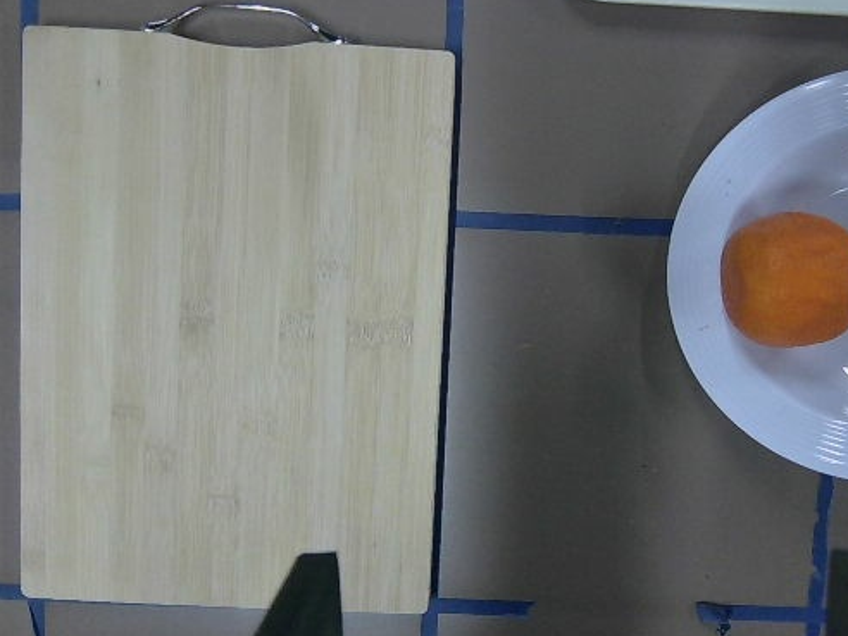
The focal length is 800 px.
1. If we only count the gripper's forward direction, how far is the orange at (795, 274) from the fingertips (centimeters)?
Approx. 27.4 centimeters.
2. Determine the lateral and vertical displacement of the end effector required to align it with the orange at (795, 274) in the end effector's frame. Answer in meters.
It's 0.136 meters right and 0.033 meters up.
